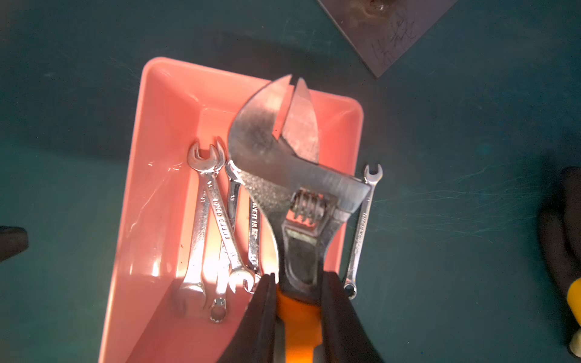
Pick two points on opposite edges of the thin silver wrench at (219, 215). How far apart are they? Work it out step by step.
True size: about 13.3 cm
Edges: (206, 159), (236, 284)
Size in pixels = sqrt((236 - 206)^2 + (284 - 159)^2) = 129 px
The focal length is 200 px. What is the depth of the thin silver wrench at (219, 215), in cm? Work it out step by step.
Depth = focal length * true size / size in pixels = 200 * 13.3 / 129 = 20.6 cm
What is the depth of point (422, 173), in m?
0.25
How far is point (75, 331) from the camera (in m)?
0.21
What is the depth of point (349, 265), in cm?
24.1
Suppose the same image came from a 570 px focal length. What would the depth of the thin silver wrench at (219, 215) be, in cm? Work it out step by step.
Depth = focal length * true size / size in pixels = 570 * 13.3 / 129 = 58.8 cm
